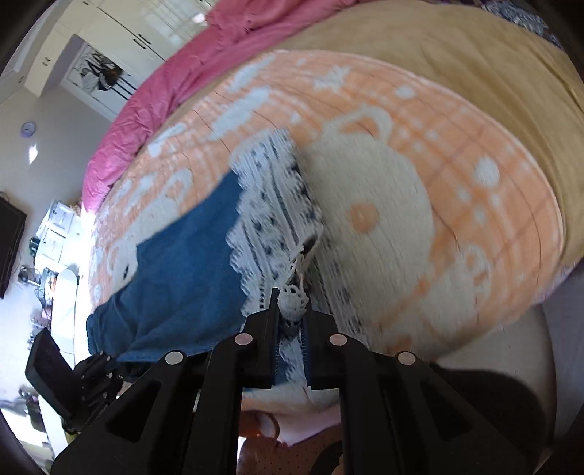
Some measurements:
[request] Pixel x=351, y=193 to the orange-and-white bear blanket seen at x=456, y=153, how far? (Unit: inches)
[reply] 3.9
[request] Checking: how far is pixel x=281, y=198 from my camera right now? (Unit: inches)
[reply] 7.1
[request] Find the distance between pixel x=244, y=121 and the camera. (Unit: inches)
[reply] 12.8
